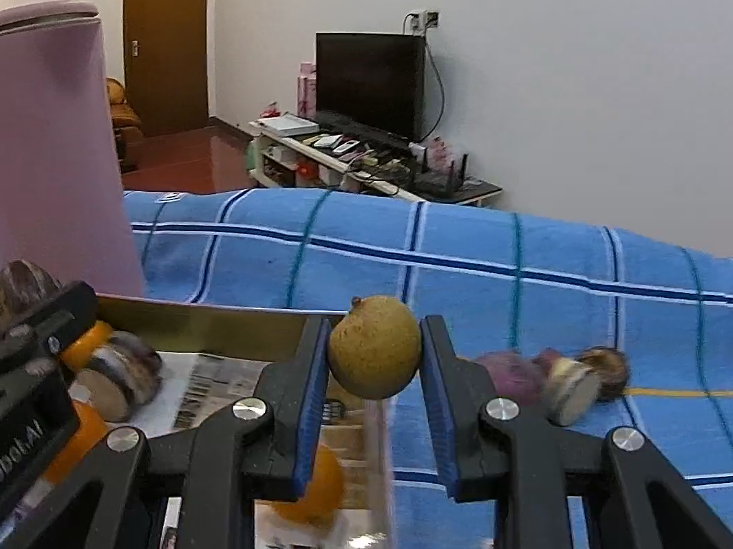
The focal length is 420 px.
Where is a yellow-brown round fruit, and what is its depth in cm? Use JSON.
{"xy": [374, 349], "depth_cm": 10.5}
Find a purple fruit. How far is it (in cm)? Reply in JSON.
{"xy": [516, 380], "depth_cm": 18.6}
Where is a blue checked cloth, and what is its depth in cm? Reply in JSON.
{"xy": [520, 293], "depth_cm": 28.3}
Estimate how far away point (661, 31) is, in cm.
95.6
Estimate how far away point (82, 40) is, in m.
0.188
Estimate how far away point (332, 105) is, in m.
2.131
